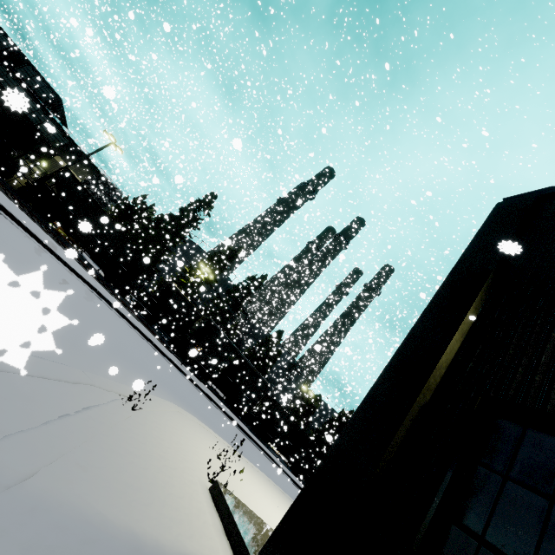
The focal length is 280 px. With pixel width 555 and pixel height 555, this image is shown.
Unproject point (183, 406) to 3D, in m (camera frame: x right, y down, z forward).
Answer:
(-3.74, 5.12, 11.04)

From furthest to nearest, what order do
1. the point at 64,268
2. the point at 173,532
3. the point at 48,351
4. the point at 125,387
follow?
the point at 64,268
the point at 125,387
the point at 48,351
the point at 173,532

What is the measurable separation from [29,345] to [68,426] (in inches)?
88.6

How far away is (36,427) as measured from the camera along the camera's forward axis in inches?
92.1

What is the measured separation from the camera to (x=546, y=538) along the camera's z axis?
2223 millimetres

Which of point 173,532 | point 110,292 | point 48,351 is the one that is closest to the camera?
point 173,532

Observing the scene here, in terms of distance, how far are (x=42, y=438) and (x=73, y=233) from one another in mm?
27966

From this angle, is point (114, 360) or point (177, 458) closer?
point (177, 458)

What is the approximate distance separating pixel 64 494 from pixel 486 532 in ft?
11.4

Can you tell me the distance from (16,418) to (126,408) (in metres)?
2.42

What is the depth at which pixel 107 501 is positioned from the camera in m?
2.35

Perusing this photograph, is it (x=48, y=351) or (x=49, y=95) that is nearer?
(x=48, y=351)

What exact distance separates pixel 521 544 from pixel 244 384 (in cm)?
3058

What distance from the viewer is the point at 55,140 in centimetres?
2992

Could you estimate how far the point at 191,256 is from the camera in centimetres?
4441

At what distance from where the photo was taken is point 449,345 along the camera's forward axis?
3816mm

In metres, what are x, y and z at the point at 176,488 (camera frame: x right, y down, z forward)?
(-1.33, 2.78, 3.65)

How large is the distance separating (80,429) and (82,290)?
42.0 feet

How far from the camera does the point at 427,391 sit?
356cm

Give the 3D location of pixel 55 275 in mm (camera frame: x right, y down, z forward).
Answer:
(-8533, -83, 10688)

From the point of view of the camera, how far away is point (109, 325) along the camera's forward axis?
11750mm

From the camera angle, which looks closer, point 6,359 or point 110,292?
point 6,359

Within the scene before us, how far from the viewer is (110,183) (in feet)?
121
